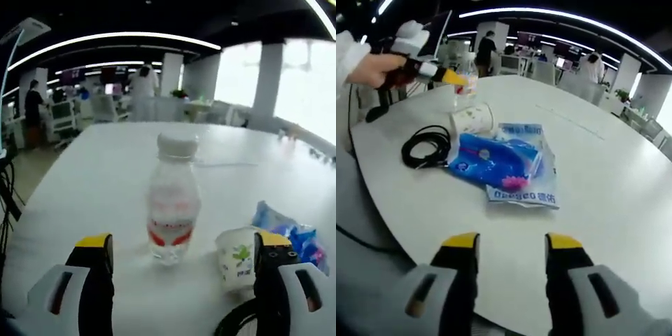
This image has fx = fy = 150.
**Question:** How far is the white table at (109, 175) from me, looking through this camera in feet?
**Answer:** Looking through the camera, the white table at (109, 175) is about 1.2 ft away.

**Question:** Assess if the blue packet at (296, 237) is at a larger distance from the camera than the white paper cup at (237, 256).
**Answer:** Yes

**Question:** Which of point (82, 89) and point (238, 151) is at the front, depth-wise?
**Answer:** Looking at point (82, 89) and point (238, 151), the camera sits closer to point (238, 151).

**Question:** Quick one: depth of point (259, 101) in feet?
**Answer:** Looking through the camera, point (259, 101) is about 7.7 ft away.

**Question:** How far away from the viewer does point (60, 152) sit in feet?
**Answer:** Point (60, 152) has a depth from the camera of 7.2 ft.

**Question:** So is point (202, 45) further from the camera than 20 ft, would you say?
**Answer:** No

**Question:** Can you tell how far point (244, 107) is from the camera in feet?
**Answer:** Seen from the camera, point (244, 107) lies at a depth of 8.6 ft.

